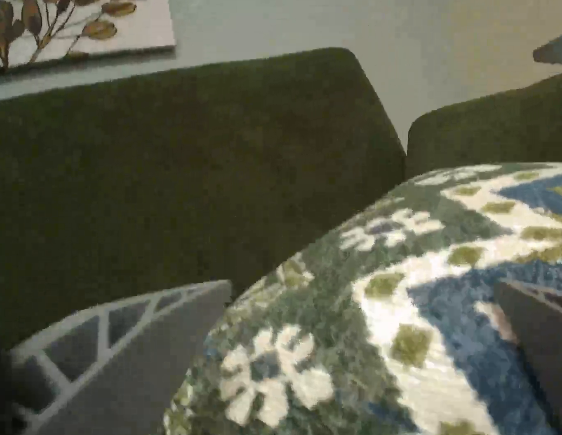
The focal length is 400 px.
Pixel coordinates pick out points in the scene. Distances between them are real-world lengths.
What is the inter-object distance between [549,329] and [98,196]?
1.744 feet

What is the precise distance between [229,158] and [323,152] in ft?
0.531

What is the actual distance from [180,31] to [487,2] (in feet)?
3.947

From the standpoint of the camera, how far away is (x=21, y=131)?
0.516m

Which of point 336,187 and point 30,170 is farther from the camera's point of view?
point 336,187

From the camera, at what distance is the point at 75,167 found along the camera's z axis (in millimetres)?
525

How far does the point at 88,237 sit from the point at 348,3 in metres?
1.097

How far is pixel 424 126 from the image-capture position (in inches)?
24.94

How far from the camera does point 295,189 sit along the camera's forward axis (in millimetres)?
628

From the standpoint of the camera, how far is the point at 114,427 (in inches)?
3.11

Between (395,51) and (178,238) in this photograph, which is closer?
(178,238)

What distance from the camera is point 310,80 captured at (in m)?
0.724

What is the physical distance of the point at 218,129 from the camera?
2.021ft

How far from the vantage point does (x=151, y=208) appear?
1.780 ft

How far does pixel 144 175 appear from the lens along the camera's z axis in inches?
21.80

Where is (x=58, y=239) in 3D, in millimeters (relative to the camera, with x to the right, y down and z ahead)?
(-263, 28, 491)

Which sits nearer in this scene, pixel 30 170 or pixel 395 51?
pixel 30 170

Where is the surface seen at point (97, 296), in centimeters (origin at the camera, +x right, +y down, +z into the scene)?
(-21.5, 9.3, 49.0)

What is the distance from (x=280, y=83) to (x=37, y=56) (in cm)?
51.8

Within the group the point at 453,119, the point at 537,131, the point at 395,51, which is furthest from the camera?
the point at 395,51

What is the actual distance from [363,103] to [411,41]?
2.628 ft

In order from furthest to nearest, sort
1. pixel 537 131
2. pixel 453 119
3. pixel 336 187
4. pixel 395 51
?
pixel 395 51
pixel 336 187
pixel 453 119
pixel 537 131

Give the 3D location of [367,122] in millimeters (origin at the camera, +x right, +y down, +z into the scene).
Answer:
(161, -180, 745)
